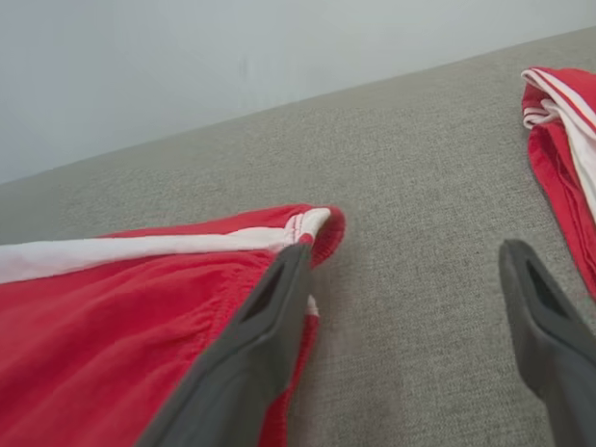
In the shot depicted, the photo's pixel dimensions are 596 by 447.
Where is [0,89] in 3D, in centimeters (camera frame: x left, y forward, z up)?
(33.1, 62.0, 15.4)

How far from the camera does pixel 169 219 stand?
271mm

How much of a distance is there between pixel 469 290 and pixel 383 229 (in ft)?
0.174

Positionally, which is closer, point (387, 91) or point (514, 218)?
point (514, 218)

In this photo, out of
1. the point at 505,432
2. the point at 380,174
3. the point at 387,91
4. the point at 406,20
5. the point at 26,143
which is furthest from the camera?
the point at 26,143

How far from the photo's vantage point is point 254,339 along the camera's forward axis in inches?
3.39

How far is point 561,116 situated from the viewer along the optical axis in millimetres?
179

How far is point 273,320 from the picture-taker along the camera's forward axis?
3.55 inches

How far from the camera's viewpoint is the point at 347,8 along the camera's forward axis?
1.584ft

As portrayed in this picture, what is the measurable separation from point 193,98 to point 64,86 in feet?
0.464

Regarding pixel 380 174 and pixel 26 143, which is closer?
pixel 380 174

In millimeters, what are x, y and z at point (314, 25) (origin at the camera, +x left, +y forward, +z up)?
(-17, 502, 209)

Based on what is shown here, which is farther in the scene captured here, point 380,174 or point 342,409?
point 380,174

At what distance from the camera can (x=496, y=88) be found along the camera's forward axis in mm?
276

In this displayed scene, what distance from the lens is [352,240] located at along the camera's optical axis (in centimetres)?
21.3

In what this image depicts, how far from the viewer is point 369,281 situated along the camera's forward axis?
0.192 meters

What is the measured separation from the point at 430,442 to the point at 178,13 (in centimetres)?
50.2

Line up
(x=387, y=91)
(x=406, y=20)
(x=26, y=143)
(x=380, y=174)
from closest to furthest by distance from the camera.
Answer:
1. (x=380, y=174)
2. (x=387, y=91)
3. (x=406, y=20)
4. (x=26, y=143)

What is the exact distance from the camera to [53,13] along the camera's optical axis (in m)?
0.547

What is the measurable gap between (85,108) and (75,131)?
0.039 metres

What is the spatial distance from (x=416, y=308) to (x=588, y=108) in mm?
110

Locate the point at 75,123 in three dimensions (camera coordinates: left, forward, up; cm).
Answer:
(25.7, 63.4, 11.9)

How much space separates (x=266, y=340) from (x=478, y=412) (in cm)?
8.8
